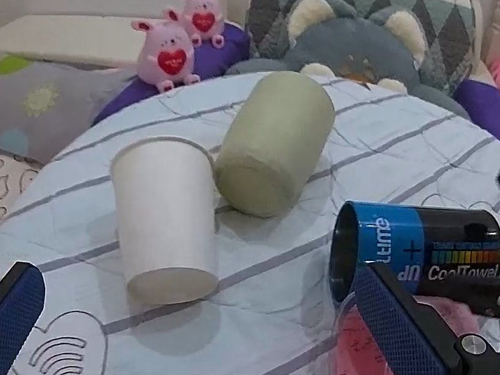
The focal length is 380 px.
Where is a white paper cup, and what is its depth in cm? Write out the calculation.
Location: (163, 177)
Endpoints: (158, 136), (170, 303)
Span in pixels = √((170 − 158)² + (303 − 136)²) = 167 px
Real span ≈ 10.2 cm
Depth = focal length × real span ÷ span in pixels = 380 × 10.2 ÷ 167 = 23.2 cm
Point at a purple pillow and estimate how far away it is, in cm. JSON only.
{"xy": [213, 62], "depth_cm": 84.1}
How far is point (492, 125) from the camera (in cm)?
63.3
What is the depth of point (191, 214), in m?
0.21
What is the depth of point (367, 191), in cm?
29.6
